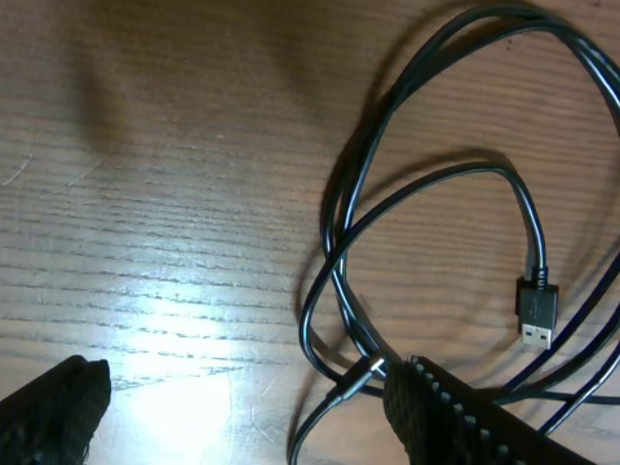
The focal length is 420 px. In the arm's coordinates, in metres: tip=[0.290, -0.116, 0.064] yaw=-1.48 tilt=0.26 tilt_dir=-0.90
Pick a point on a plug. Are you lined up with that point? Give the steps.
Plug: at (537, 297)
Where the gripper would land: (205, 261)
Offset right in the picture ≈ 0.155 m
Offset up in the picture ≈ -0.026 m
Picture right, in the arm's axes = (cos(yaw), sin(yaw)) = (cos(-1.48), sin(-1.48)) = (0.091, -0.996)
Picture up, in the arm's axes = (-sin(yaw), cos(yaw)) = (0.996, 0.091)
Move = offset right × picture right + offset up × picture up = 0.155 × (0.091, -0.996) + (-0.026) × (0.996, 0.091) = (-0.012, -0.157) m
New position = tip + move = (0.290, -0.116) + (-0.012, -0.157) = (0.278, -0.273) m
Length of the move = √((-0.012)² + (-0.157)²) = 0.157 m
Lined up (within 0.02 m)? 0.157 ≥ 0.02, so no
